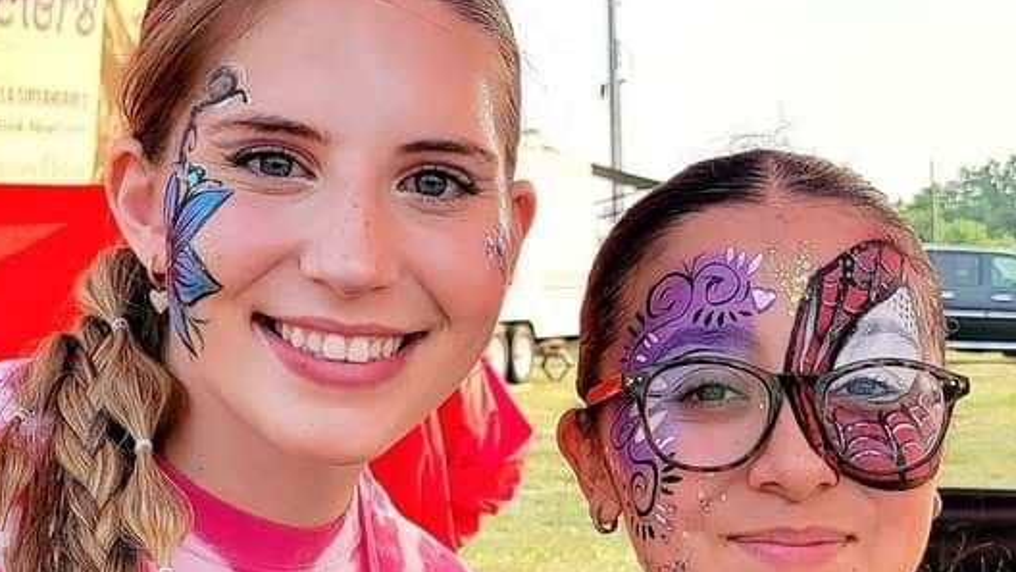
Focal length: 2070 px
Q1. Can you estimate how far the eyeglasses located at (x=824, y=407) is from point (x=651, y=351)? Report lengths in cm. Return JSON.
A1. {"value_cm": 7.6}

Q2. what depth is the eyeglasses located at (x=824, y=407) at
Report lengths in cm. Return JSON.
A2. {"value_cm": 82.4}

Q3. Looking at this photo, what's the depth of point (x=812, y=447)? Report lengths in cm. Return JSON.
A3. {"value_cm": 82.5}

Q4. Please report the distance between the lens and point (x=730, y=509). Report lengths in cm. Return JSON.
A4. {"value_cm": 82.9}

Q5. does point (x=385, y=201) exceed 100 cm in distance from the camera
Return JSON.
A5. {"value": false}

